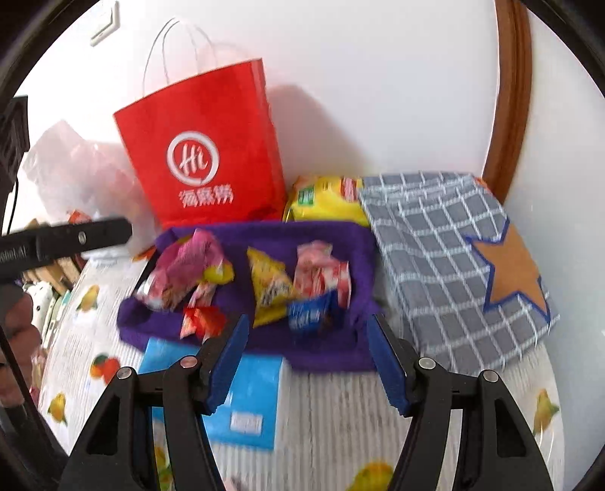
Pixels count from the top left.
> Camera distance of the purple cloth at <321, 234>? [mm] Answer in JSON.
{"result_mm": 340}
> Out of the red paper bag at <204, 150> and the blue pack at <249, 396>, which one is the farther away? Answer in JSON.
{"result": "red paper bag"}
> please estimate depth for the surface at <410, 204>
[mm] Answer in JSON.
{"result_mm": 340}
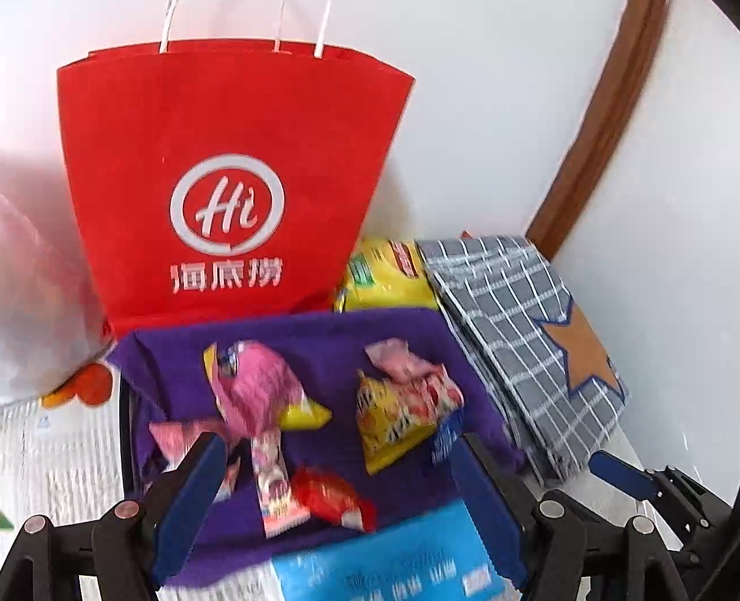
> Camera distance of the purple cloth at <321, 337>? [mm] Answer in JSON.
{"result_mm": 353}
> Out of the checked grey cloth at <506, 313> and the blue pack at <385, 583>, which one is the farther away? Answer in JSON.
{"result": "checked grey cloth"}
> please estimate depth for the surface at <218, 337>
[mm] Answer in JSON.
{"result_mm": 301}
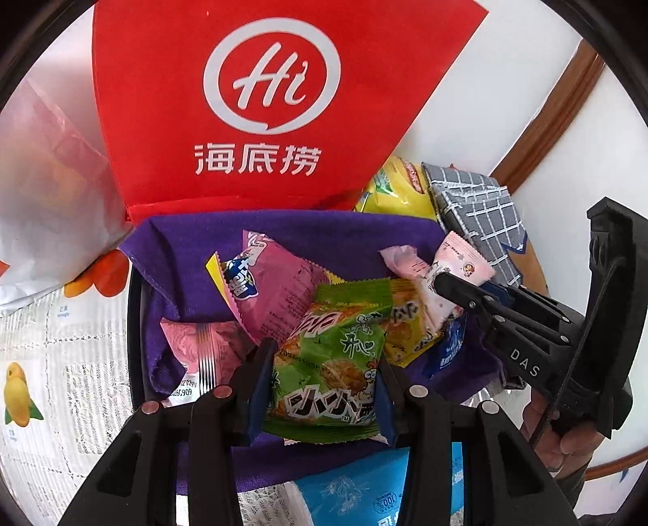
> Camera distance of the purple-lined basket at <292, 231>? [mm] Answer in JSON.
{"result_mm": 228}
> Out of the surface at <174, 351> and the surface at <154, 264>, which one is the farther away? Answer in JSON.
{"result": "surface at <154, 264>"}
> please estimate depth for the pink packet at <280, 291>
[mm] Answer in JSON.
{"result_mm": 140}
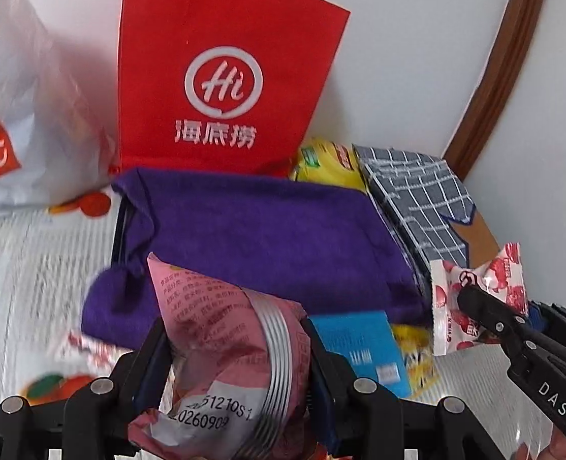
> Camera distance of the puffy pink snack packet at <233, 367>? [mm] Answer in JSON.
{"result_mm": 78}
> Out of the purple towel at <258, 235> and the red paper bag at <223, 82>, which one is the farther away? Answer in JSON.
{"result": "purple towel"}
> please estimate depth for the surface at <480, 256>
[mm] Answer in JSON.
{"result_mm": 467}
